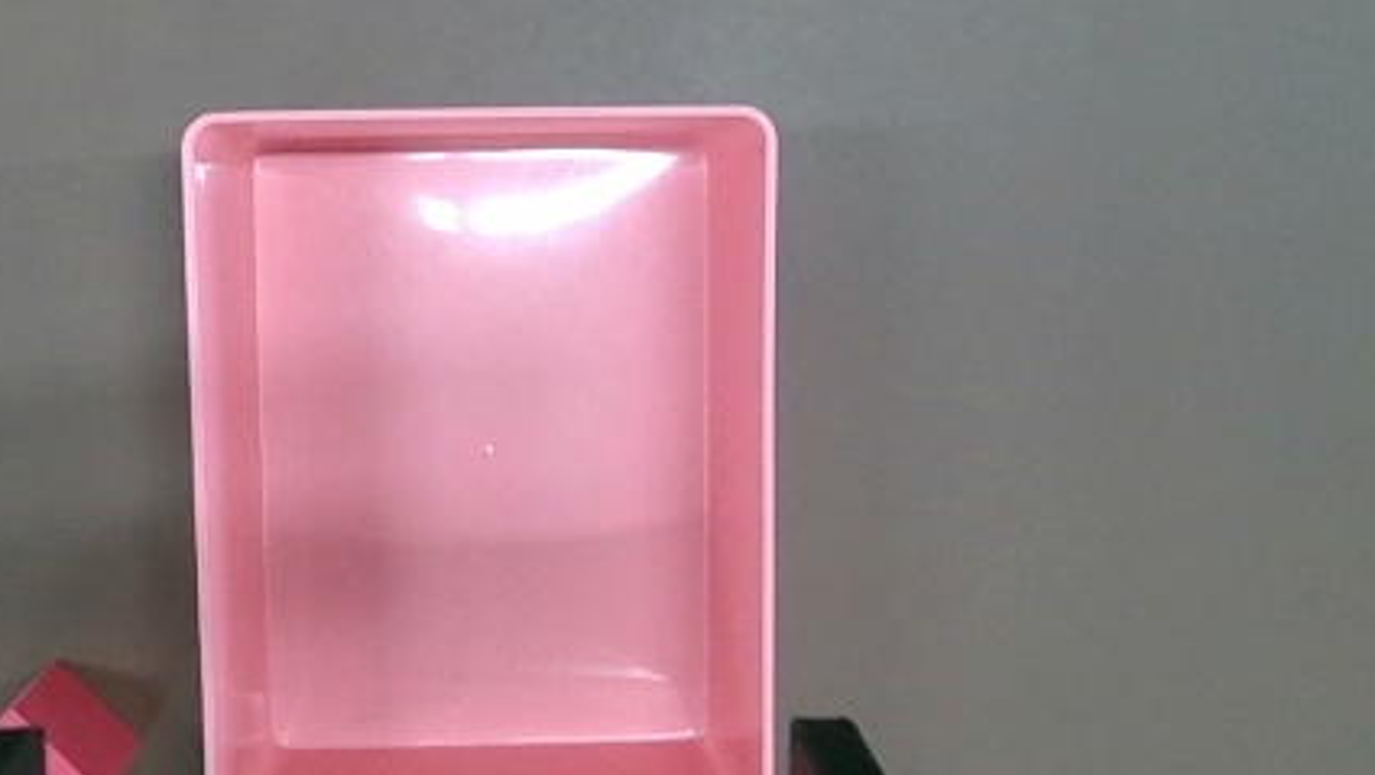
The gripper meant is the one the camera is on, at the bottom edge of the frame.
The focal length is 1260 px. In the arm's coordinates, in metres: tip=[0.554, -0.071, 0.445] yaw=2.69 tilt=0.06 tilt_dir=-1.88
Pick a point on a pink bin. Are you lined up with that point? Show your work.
Pink bin: at (478, 329)
Where the gripper would land: (480, 354)
Offset right in the image ≈ 0.000 m
Offset up in the image ≈ 0.012 m
Image right, in the arm's axes = (cos(yaw), sin(yaw)) = (cos(2.69), sin(2.69)) = (-0.900, 0.436)
Image up, in the arm's axes = (-sin(yaw), cos(yaw)) = (-0.436, -0.900)
Move = offset right * image right + offset up * image up = 0.000 * (-0.900, 0.436) + 0.012 * (-0.436, -0.900) = (-0.005, -0.011) m
Goal = tip + move = (0.554, -0.071) + (-0.005, -0.011) = (0.549, -0.082) m
Length of the move = sqrt((-0.005)^2 + (-0.011)^2) = 0.012 m
Lined up (within 0.02 m)? 0.012 < 0.02, so yes
